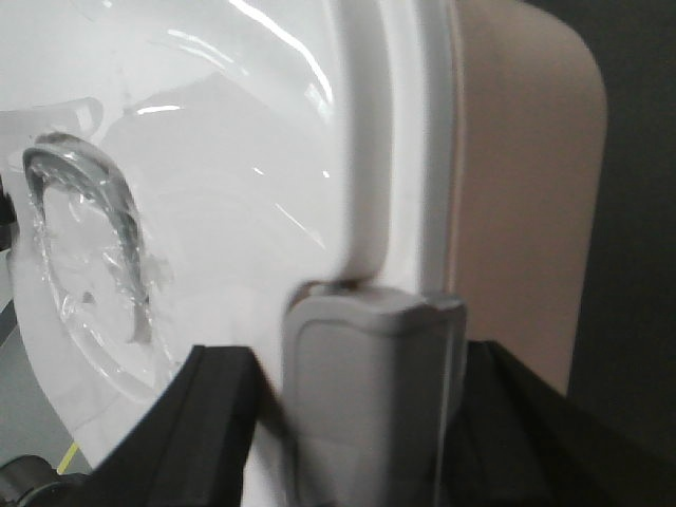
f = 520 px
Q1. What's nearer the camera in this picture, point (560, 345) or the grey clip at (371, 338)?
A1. The grey clip at (371, 338)

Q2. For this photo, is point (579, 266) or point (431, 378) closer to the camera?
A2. Point (431, 378)

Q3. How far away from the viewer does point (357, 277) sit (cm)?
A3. 9.0 centimeters

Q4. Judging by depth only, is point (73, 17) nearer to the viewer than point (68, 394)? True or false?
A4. True

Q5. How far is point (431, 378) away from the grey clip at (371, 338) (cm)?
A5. 1.2 centimeters

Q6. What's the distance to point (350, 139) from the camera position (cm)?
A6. 8.3 centimeters

